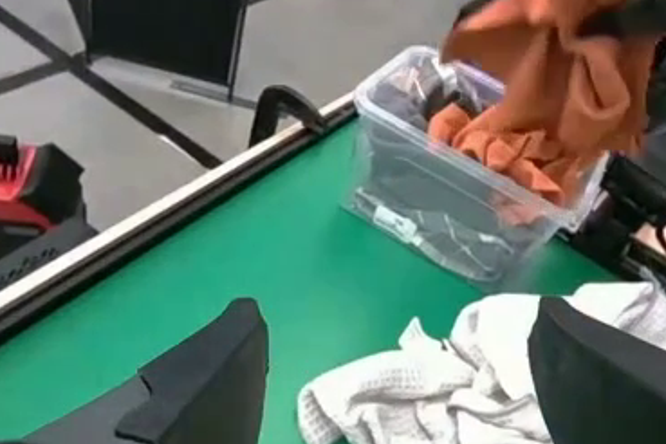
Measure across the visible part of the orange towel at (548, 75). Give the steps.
Real span: about 17.1 cm
Opposite edges: (493, 3), (606, 151)
Apparent span = sqrt((606 - 493)^2 + (151 - 3)^2) = 186 px
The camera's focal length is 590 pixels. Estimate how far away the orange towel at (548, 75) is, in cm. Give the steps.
Depth = focal length * real span / apparent span = 590 * 17.1 / 186 = 54.2 cm
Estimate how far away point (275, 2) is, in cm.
281.4
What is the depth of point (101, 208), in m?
1.628
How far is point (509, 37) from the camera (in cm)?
53.7
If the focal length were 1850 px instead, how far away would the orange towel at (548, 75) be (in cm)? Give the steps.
Depth = focal length * real span / apparent span = 1850 * 17.1 / 186 = 170.1 cm
